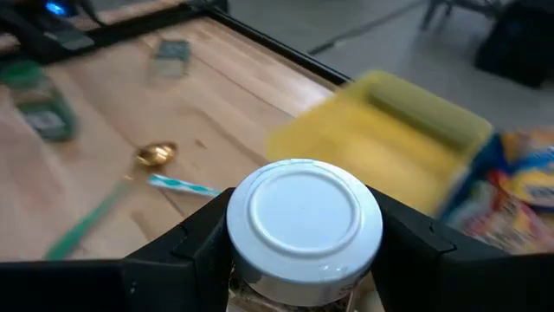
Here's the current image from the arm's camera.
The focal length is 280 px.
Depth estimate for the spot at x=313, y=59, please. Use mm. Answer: 560 millimetres
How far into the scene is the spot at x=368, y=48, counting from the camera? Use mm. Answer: 2452 millimetres
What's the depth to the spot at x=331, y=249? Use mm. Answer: 69 millimetres
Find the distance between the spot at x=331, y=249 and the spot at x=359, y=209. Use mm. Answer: 15 millimetres
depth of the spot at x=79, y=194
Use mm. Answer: 351 millimetres
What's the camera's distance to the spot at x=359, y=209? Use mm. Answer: 77 millimetres
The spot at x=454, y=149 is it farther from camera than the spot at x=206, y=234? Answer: yes
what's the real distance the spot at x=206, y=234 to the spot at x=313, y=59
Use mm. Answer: 541 millimetres
